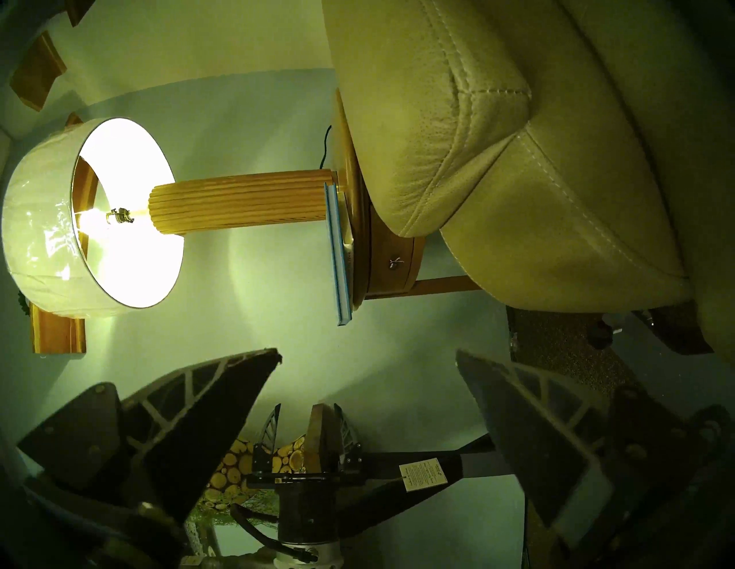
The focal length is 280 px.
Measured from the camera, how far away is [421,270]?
1034 millimetres

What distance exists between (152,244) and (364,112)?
2.838ft

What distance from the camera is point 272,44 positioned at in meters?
0.99

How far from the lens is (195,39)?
2.884 ft

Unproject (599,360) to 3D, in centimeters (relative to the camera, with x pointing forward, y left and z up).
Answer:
(64.4, -62.2, -21.3)

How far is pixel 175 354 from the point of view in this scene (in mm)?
877

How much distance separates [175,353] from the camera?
87.7 cm

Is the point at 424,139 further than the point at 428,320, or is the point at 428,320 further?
the point at 428,320

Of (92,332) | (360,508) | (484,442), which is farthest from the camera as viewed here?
(92,332)

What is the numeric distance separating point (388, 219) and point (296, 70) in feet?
4.22

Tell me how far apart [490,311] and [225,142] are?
48.09 inches

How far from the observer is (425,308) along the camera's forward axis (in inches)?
39.83

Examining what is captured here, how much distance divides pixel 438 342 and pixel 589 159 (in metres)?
0.93

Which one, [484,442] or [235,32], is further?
[235,32]

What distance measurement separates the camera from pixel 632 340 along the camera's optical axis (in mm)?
455

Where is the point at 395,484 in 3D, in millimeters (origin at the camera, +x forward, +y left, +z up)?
(617, -76, -491)

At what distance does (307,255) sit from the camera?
0.99m

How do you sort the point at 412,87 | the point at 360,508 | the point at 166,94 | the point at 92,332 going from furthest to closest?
the point at 166,94 → the point at 92,332 → the point at 360,508 → the point at 412,87

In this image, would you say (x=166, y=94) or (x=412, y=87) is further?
(x=166, y=94)

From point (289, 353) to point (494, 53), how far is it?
94.1 centimetres

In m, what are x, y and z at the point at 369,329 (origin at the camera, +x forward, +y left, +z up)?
(0.973, -0.019, -0.174)

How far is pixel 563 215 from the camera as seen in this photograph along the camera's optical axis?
135mm

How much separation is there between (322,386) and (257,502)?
387mm
